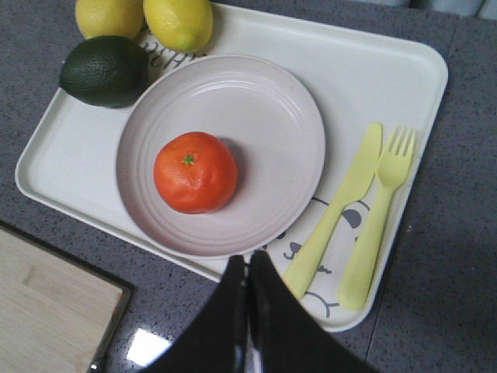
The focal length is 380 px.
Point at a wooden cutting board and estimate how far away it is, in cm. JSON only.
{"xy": [60, 311], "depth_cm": 34.2}
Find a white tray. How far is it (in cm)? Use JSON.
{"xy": [365, 78], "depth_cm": 36.4}
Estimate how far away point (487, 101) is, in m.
0.336
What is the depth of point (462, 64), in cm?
35.2
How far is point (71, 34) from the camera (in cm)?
47.3
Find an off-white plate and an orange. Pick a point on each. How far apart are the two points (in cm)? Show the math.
Off-white plate: pixel (241, 99), depth ≈ 38.8 cm
Orange: pixel (196, 170), depth ≈ 30.6 cm
Gap in the image plane ≈ 8.2 cm
Depth gap = 38.8 - 30.6 = 8.2 cm
Straight-line distance = √(gap in the image plane² + depth gap²) = √(8.2² + 8.2²) = 11.6 cm
